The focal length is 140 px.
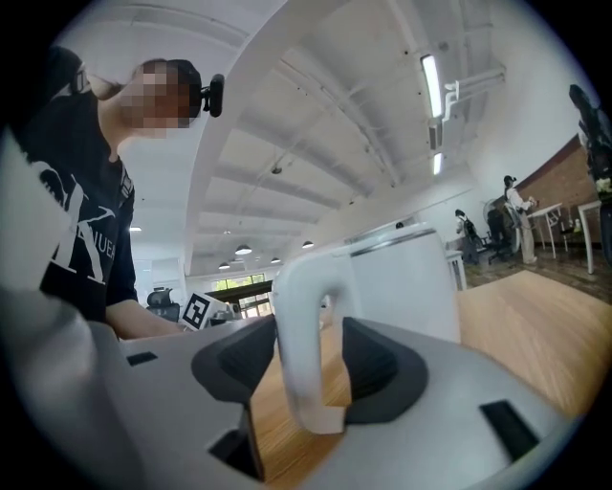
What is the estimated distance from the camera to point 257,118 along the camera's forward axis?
1986mm

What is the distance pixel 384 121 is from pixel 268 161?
9.064ft

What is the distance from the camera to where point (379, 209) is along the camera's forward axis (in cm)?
546.5

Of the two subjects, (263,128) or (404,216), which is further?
(404,216)

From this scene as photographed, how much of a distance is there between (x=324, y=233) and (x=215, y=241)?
5.132 m

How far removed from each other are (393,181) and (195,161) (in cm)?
567.1

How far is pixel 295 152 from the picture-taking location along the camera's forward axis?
2887 millimetres

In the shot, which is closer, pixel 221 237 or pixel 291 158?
pixel 291 158

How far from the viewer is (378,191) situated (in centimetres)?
545.7

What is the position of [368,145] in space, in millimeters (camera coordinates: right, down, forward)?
(1404, -2299, 2811)

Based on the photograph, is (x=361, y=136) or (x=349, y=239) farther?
(x=349, y=239)

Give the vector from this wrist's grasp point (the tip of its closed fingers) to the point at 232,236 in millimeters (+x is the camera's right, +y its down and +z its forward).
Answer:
(-3448, -429, 6067)

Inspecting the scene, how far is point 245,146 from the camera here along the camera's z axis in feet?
8.325

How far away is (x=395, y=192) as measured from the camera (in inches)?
197.38

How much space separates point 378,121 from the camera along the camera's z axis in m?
2.234

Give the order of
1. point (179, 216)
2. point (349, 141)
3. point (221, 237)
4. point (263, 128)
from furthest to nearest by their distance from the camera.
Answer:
point (221, 237) > point (179, 216) > point (349, 141) > point (263, 128)

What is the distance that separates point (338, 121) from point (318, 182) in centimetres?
228.4

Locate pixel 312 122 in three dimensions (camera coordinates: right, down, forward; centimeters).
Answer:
(8.0, -236.1, 226.9)

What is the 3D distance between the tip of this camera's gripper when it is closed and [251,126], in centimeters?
319.9

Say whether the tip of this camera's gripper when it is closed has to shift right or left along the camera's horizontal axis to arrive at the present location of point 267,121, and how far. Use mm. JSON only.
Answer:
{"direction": "left", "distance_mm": 735}

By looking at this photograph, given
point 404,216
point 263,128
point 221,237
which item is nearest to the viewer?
point 263,128

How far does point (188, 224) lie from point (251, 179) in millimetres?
2127

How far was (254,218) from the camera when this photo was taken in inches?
220.19

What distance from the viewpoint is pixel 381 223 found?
213.98 inches

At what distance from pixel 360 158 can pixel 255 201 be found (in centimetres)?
348.8

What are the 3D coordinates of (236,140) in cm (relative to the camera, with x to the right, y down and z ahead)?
(-141.2, -207.6, 230.8)
